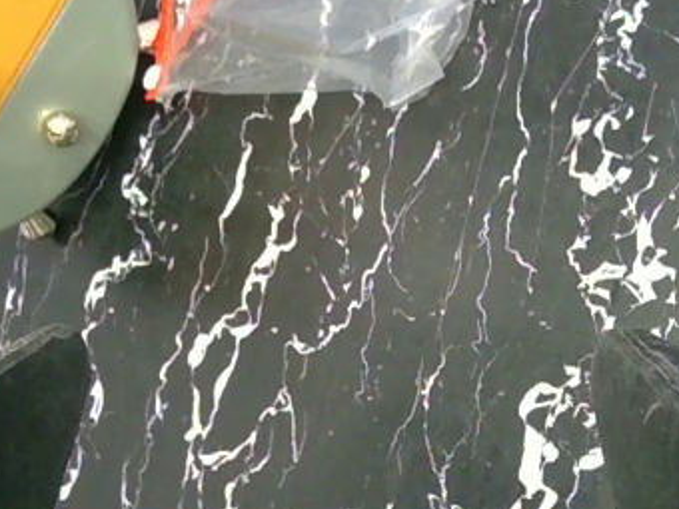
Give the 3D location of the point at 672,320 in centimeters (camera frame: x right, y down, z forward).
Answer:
(14.6, 2.9, 37.3)

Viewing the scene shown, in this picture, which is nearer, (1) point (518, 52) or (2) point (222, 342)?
(1) point (518, 52)

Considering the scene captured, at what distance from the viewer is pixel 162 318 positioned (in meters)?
0.55

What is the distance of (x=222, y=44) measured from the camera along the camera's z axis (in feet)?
1.87

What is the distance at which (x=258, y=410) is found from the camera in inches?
19.25

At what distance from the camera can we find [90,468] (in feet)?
1.81

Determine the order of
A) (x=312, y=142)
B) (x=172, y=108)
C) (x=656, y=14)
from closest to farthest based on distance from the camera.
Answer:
(x=656, y=14) < (x=312, y=142) < (x=172, y=108)

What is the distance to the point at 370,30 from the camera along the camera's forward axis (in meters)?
0.51

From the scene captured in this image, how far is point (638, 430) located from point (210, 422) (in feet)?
1.33

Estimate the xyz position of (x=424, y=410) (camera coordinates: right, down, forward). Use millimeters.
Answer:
(43, 77, 430)

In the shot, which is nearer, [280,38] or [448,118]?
[448,118]

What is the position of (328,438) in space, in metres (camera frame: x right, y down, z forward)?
(-0.005, 0.097, 0.459)

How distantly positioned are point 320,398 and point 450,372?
0.08 m

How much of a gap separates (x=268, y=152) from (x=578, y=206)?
0.20 m

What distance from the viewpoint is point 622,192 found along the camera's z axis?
399mm

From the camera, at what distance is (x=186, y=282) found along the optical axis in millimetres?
542

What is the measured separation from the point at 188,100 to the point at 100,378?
0.623 ft

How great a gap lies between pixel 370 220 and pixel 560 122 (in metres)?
0.12

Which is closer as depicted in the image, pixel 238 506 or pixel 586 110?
pixel 586 110

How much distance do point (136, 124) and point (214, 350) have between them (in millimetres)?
183

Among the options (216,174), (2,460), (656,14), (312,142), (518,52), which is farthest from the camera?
(216,174)

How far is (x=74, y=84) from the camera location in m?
0.55

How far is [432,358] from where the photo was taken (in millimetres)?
435
